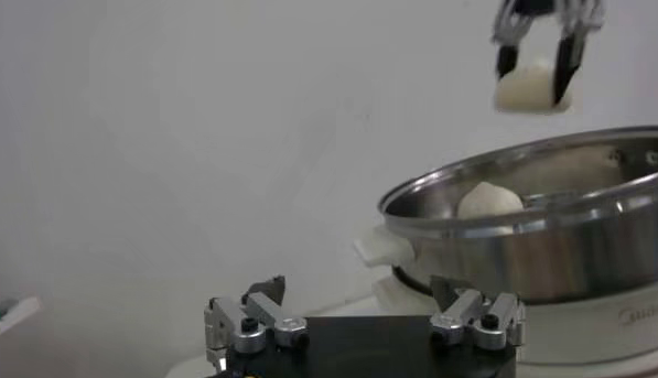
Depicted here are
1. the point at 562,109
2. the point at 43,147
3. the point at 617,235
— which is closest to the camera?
the point at 617,235

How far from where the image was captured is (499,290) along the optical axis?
10.44 inches

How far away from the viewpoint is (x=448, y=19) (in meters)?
0.637

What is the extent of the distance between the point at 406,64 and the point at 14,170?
2.208 feet

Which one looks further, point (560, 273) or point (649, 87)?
point (649, 87)

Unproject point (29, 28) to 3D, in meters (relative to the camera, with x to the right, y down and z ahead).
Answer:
(-0.461, -0.247, 0.572)

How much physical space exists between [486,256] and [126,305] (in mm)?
630

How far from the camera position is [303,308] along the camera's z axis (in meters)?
0.681

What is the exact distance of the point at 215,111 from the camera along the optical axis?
0.617 metres

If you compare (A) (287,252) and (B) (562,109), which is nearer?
(B) (562,109)

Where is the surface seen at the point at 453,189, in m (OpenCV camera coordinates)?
(0.170, 0.000, 0.489)

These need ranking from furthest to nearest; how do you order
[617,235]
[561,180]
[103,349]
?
[103,349]
[561,180]
[617,235]

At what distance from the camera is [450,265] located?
0.286m

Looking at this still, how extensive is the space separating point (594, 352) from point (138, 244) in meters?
0.647

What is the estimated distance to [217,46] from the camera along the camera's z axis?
0.605 metres

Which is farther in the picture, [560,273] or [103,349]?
[103,349]

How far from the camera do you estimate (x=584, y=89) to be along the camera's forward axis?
2.214 feet

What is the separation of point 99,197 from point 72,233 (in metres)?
0.077

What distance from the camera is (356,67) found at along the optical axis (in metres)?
0.631

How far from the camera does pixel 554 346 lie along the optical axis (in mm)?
262

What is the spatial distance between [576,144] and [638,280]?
0.254 m

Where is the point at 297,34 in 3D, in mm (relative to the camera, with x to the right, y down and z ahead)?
(-53, -259, 615)

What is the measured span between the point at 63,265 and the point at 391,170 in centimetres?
59.3
